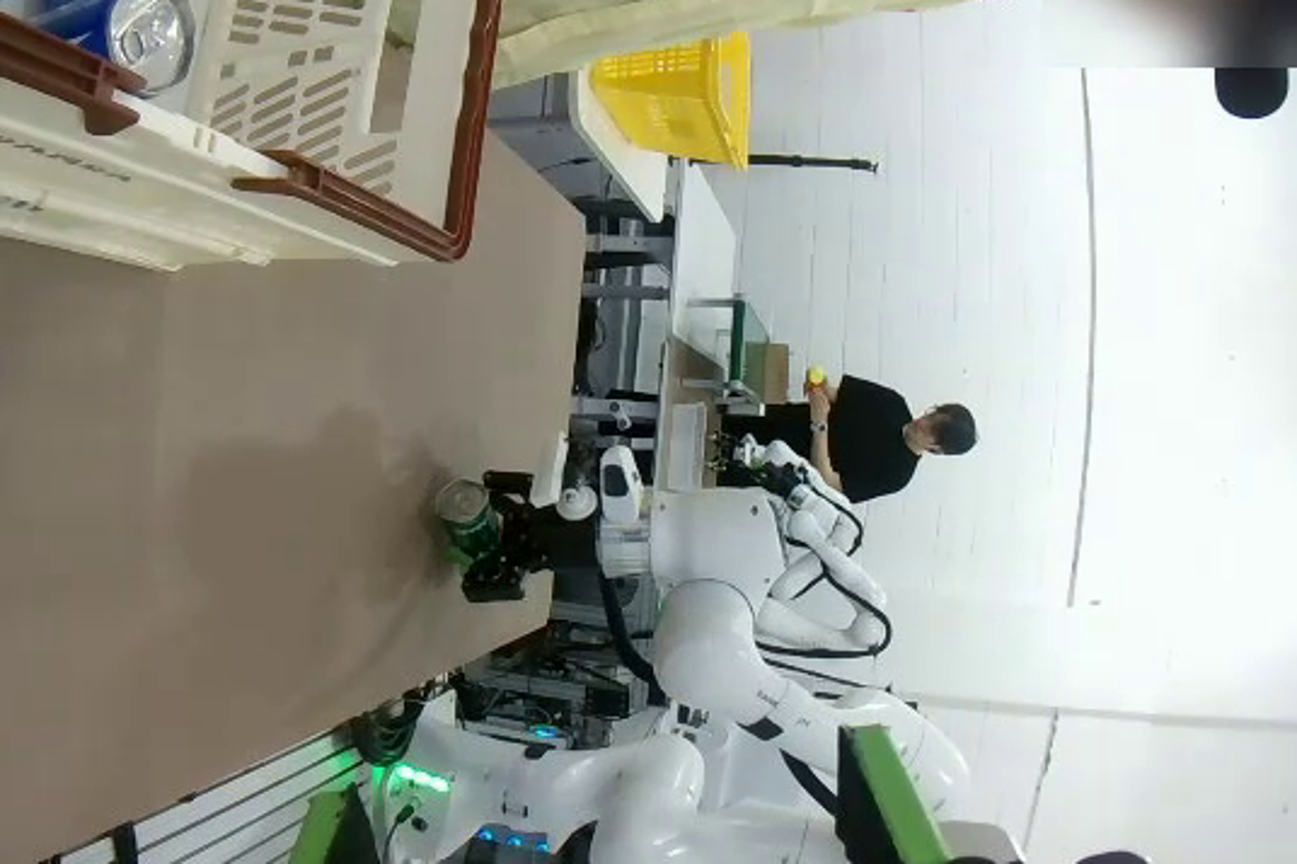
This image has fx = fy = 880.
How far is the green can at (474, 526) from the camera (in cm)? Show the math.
Actual span ≈ 8.2 cm
Endpoints: (451, 482), (488, 553)
Apparent span = √((488 − 451)² + (553 − 482)²) = 80 px
Depth = focal length × actual span ÷ apparent span = 880 × 8.2 ÷ 80 = 90.2 cm
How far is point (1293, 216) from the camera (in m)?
3.617
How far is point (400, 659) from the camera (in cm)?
83.9
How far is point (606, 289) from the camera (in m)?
3.730
